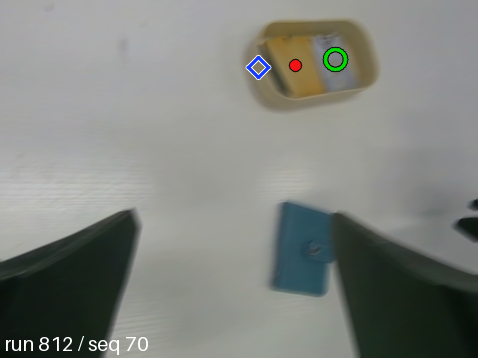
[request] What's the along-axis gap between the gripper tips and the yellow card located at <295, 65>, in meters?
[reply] 0.316 m
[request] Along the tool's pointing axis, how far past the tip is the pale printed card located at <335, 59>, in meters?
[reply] 0.353 m
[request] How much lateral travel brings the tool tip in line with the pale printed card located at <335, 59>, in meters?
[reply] Right 0.131 m
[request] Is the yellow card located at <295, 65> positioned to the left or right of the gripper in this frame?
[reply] Right
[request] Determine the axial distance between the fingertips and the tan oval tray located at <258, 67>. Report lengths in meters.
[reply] 0.278 m
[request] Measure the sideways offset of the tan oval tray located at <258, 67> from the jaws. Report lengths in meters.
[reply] Right 0.019 m
